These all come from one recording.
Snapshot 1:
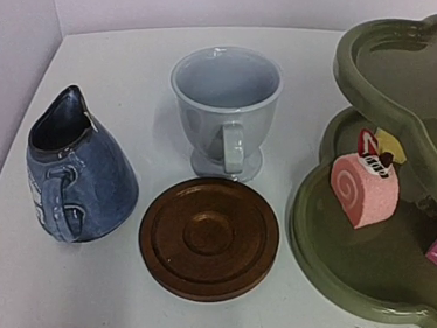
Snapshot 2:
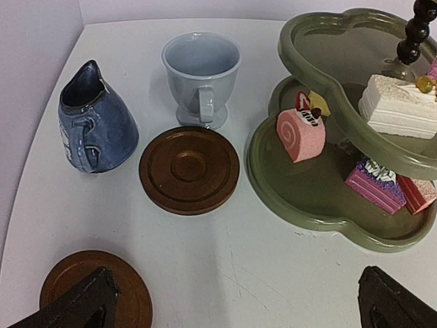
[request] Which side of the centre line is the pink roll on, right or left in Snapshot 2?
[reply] Right.
